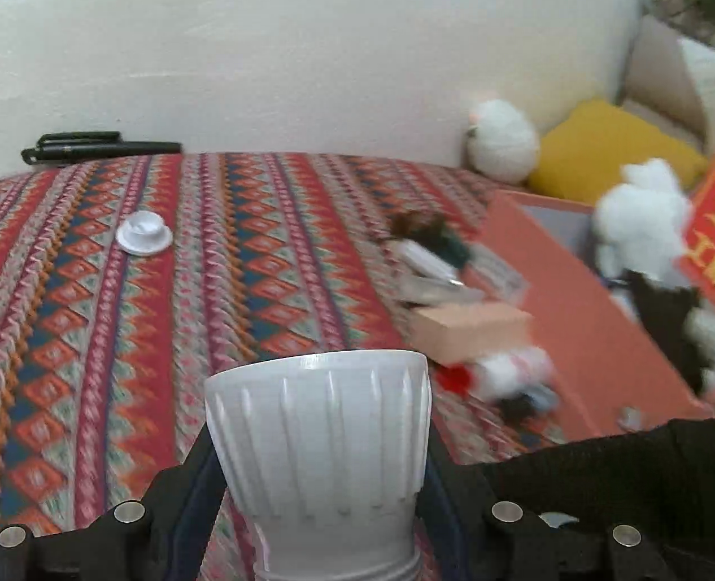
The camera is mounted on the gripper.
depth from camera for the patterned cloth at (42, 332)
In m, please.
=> 0.276 m
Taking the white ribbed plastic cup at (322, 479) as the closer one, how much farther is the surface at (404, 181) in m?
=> 0.584 m
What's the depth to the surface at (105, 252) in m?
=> 0.380 m
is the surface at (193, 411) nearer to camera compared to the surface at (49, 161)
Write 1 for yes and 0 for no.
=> 1
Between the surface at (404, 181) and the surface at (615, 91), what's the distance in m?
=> 0.802 m
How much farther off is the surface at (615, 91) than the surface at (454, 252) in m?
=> 0.430 m
